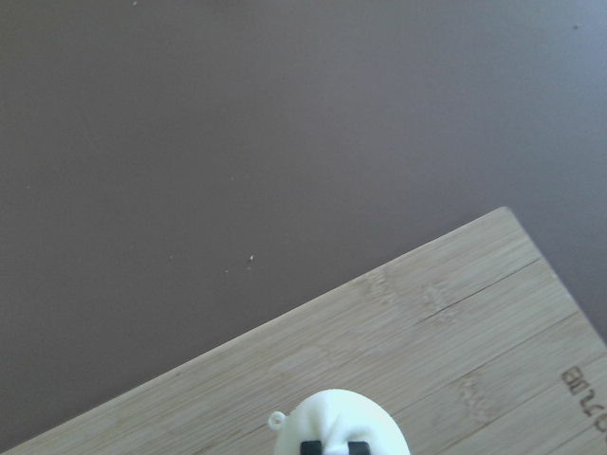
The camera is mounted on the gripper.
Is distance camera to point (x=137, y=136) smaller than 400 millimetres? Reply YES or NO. YES
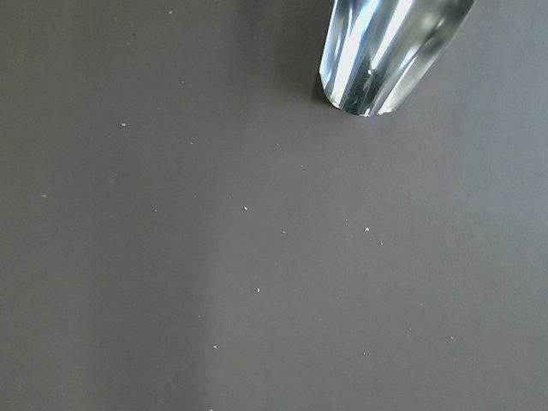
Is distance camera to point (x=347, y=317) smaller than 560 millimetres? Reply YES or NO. YES
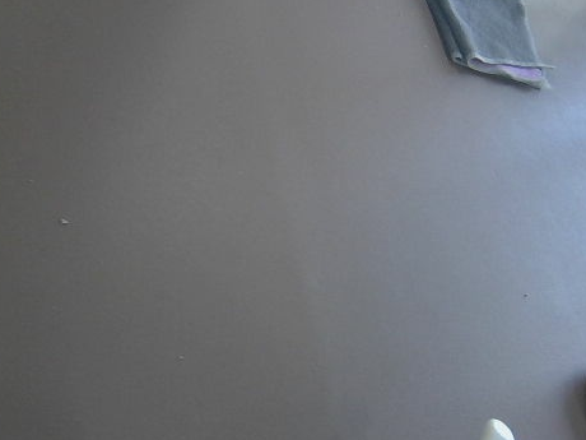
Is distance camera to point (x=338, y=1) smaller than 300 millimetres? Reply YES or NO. NO
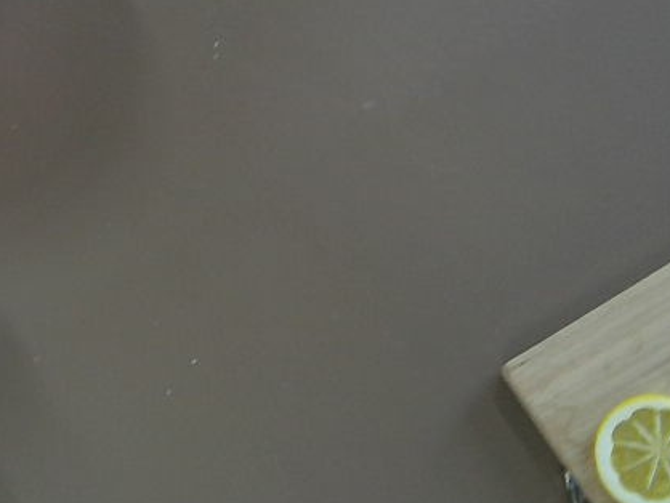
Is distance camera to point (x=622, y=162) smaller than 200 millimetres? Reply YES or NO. NO
